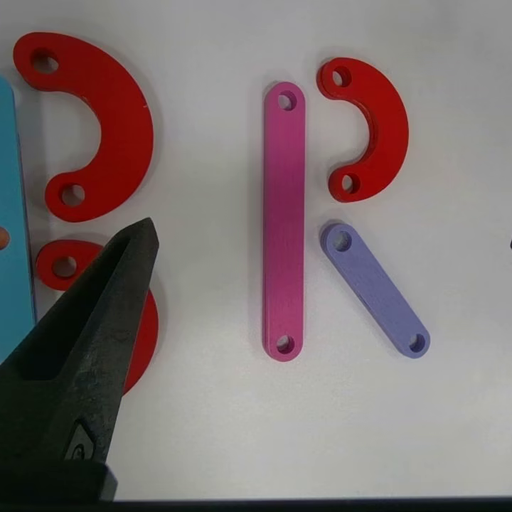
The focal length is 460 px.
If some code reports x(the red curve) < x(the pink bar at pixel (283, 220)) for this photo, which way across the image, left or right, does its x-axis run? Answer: Left
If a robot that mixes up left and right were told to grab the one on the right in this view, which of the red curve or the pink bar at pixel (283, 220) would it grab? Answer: The pink bar
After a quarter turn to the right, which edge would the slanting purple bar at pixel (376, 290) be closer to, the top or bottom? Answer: Bottom
